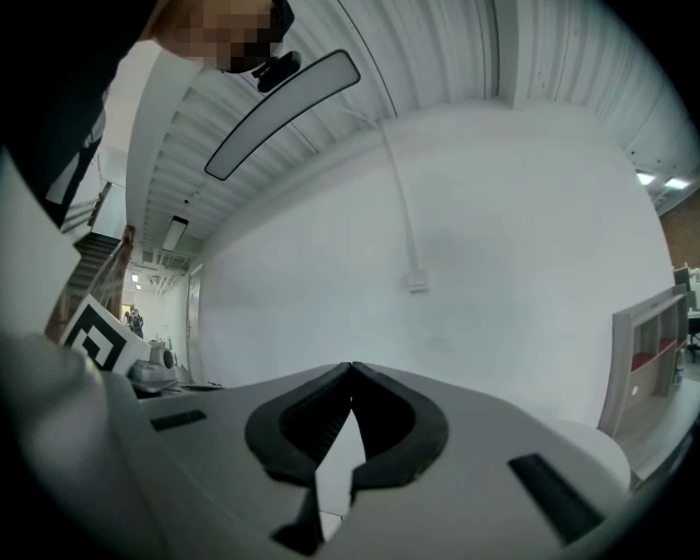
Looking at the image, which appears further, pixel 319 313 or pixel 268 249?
pixel 268 249

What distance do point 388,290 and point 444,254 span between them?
0.984 ft

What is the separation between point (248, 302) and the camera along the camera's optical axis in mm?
1270

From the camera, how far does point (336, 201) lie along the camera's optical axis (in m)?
0.975

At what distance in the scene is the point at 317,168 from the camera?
1109 mm

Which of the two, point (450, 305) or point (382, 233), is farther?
point (382, 233)

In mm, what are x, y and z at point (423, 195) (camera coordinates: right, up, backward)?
(362, 420, -735)

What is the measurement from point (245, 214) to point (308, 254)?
1169 mm

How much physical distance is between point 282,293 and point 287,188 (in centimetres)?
89.0

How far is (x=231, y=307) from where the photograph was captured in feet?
4.664

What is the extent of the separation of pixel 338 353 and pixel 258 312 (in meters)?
0.764

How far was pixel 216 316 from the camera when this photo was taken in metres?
1.601

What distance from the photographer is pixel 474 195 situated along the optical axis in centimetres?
61.9

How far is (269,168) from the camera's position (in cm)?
123.2

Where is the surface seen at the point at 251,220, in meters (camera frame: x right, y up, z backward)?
(-1.011, 0.590, -1.458)

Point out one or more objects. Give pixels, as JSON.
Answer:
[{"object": "lamp", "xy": [283, 113]}]

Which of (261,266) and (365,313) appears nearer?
(365,313)

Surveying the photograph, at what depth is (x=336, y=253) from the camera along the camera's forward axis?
92.0 cm
